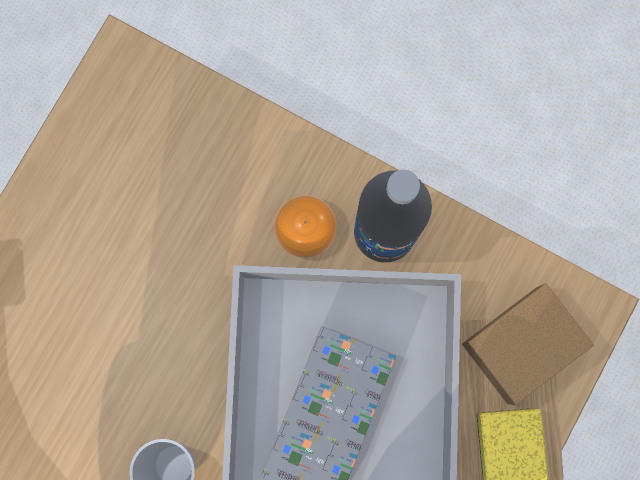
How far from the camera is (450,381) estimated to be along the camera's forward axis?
1173 millimetres

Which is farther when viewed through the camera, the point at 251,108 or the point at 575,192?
the point at 575,192

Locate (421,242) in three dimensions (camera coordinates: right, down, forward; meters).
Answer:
(0.124, 0.003, 1.254)

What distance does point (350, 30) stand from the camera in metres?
2.006

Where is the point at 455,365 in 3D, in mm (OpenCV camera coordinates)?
(153, 141, 1159)

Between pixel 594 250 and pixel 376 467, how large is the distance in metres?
0.894

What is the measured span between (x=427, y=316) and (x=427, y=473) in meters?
0.185

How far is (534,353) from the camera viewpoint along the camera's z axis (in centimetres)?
117.6

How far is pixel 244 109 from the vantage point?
127.7 centimetres

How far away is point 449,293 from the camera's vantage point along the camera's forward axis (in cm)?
121.6

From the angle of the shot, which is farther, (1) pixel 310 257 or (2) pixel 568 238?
(2) pixel 568 238

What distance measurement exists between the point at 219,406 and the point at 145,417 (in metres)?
0.089

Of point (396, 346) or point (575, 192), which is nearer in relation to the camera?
point (396, 346)

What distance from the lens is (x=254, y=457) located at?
3.993ft

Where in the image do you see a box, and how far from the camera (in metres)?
[329, 410], 1.187 metres

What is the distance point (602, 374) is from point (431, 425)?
2.615ft

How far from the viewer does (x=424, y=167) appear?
196.8 centimetres

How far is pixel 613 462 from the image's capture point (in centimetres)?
189.2
